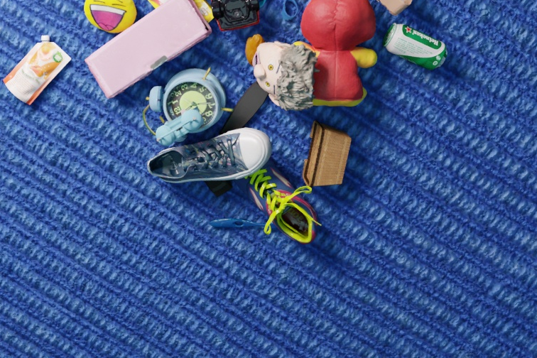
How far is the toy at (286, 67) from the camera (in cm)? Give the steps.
Opposite edges: (281, 42), (282, 108)
Actual size across the line of sight ≈ 11.4 cm
Apparent size = √((282 − 281)² + (108 − 42)²) = 66 px
Focal length ≈ 650 px
Distance from the camera = focal length × actual size ÷ apparent size = 650 × 11.4 ÷ 66 = 112.3 cm
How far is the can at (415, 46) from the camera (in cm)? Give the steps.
Opposite edges: (386, 34), (444, 61)
Actual size across the line of sight ≈ 11.0 cm
Apparent size = √((444 − 386)² + (61 − 34)²) = 64 px
Distance from the camera = focal length × actual size ÷ apparent size = 650 × 11.0 ÷ 64 = 111.7 cm
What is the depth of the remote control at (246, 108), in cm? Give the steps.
Opposite edges: (257, 82), (220, 133)
Actual size across the line of sight ≈ 11.6 cm
Apparent size = √((257 − 220)² + (133 − 82)²) = 63 px
Distance from the camera = focal length × actual size ÷ apparent size = 650 × 11.6 ÷ 63 = 119.7 cm
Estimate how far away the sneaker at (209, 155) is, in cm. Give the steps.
Opposite edges: (150, 174), (270, 141)
Actual size across the line of sight ≈ 22.1 cm
Apparent size = √((270 − 150)² + (174 − 141)²) = 124 px
Distance from the camera = focal length × actual size ÷ apparent size = 650 × 22.1 ÷ 124 = 115.8 cm
